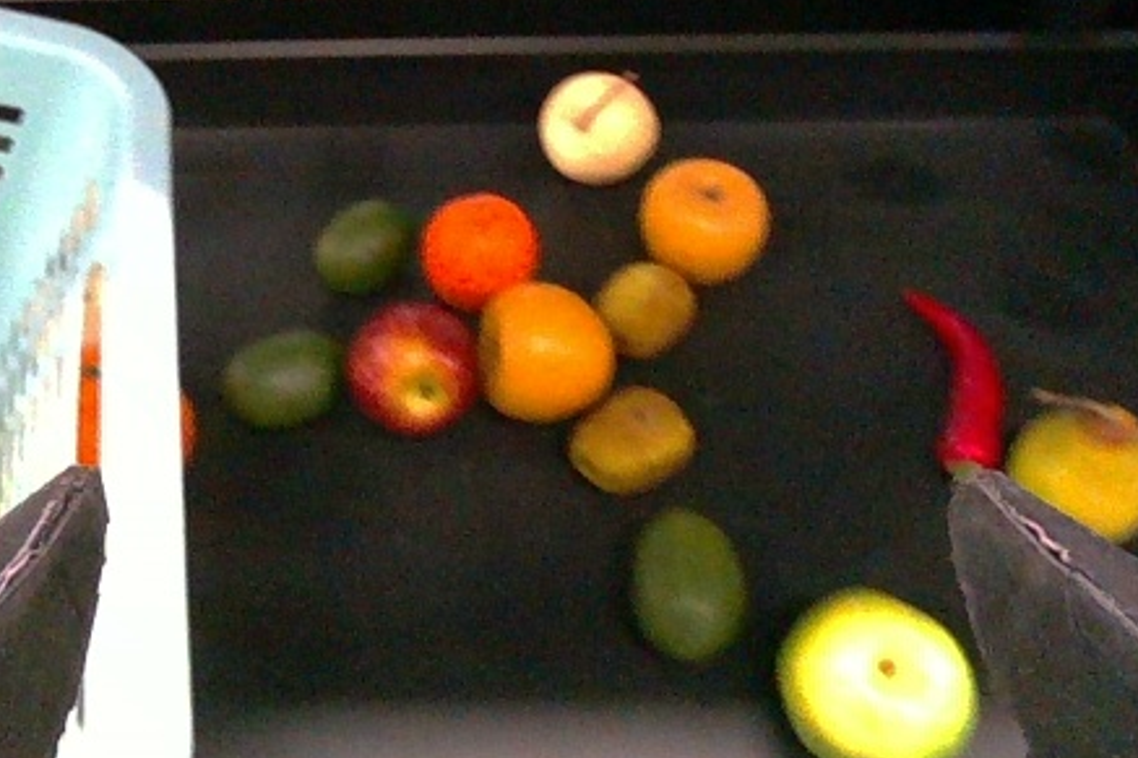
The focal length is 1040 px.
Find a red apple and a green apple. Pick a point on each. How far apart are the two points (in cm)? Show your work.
Red apple: pixel (412, 365), depth ~ 65.2 cm
Green apple: pixel (876, 683), depth ~ 48.5 cm
Difference in the image plane ~ 26.0 cm
Depth difference = 65.2 - 48.5 = 16.7 cm
Total distance = sqrt(difference in the image plane**2 + depth difference**2) = sqrt(26.0**2 + 16.7**2) = 30.9 cm
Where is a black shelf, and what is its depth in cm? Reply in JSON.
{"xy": [386, 735], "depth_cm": 53.4}
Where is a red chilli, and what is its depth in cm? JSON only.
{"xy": [962, 381], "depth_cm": 67.5}
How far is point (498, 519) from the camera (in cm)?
62.7
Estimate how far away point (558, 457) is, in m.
0.662
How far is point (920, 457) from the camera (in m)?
0.660
